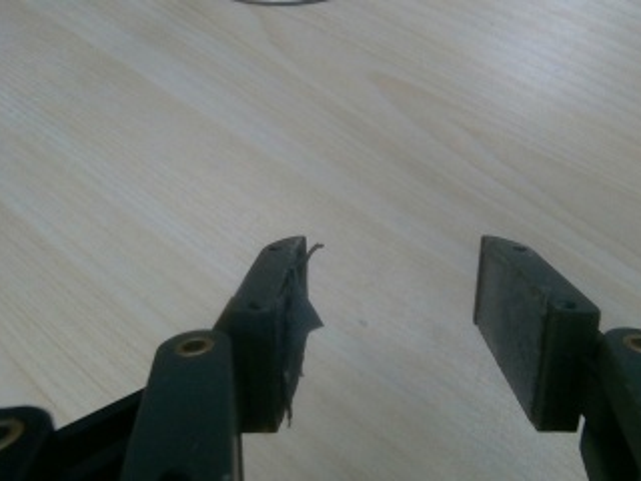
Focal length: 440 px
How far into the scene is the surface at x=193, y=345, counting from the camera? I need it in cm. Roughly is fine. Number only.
7
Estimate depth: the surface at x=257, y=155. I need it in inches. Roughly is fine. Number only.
8
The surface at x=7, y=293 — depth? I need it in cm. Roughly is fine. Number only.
17
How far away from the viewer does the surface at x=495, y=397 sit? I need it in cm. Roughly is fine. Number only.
15
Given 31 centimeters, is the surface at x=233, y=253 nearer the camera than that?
Yes.
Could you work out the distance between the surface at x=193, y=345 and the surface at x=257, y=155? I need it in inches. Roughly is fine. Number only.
5
